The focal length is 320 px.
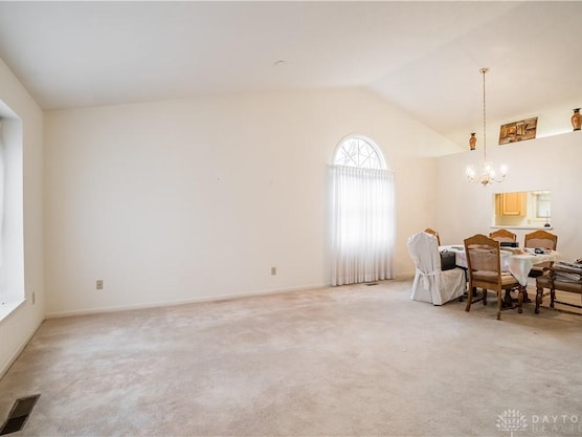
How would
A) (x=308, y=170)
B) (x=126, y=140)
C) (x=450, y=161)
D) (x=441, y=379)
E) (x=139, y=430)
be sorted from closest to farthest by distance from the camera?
(x=139, y=430), (x=441, y=379), (x=126, y=140), (x=308, y=170), (x=450, y=161)

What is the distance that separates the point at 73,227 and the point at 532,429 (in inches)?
181

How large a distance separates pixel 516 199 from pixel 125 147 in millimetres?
7271

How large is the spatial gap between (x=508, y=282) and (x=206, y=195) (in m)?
3.99

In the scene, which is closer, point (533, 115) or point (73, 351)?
point (73, 351)

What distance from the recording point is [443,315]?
12.7 feet

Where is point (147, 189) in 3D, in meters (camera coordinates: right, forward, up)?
(-1.92, 4.10, 0.39)

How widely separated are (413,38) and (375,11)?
1027 mm

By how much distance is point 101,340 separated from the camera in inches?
119

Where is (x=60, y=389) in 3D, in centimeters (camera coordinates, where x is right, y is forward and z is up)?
(-163, 215, -120)

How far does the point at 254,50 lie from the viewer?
3226mm

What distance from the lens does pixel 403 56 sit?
4.29m

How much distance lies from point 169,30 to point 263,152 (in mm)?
2484

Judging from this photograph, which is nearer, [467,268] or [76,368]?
[76,368]

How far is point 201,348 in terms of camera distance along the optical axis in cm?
286

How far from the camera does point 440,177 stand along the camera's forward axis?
6.70m

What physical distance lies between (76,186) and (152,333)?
2070 mm

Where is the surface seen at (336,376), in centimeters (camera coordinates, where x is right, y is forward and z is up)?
(34, 238, -118)

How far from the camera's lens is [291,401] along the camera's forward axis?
2051 millimetres

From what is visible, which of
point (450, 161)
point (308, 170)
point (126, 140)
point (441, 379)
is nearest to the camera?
point (441, 379)

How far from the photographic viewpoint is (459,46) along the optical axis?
424 centimetres

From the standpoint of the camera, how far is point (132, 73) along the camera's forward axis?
3.12m

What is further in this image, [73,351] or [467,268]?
[467,268]
